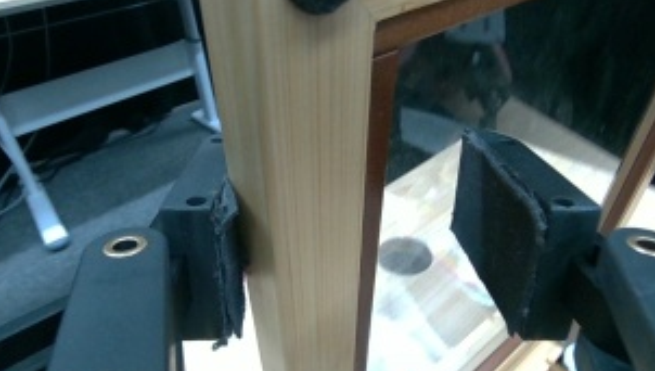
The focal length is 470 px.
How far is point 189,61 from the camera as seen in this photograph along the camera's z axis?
1.968m

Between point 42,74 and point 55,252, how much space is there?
27.63 inches

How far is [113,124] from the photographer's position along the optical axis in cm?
206.7

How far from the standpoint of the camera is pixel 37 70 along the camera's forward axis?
5.616 feet

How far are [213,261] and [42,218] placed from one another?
1766mm

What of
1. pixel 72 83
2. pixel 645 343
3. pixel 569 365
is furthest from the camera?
pixel 72 83

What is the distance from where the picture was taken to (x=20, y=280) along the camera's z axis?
4.535ft

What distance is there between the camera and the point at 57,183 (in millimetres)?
1817

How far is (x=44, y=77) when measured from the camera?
68.28 inches

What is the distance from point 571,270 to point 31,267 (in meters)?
1.662

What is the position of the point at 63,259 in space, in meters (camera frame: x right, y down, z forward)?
(-0.814, 0.228, 1.447)

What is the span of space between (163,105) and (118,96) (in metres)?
0.386

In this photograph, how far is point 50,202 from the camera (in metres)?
1.664

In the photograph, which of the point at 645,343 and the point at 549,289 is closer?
the point at 645,343

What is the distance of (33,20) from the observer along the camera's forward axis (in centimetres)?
163.2

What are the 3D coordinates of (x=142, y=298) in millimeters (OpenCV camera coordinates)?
(-24, 15, 61)

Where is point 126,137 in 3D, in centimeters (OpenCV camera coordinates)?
(-89.0, -21.2, 208.0)

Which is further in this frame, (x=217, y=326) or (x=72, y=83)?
(x=72, y=83)

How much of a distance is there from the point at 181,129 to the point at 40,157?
0.566 meters

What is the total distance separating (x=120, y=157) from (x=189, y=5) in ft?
2.231

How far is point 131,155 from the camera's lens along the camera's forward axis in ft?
6.430

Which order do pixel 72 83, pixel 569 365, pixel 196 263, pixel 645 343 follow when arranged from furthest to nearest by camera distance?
pixel 72 83
pixel 569 365
pixel 196 263
pixel 645 343

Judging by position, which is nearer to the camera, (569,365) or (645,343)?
(645,343)
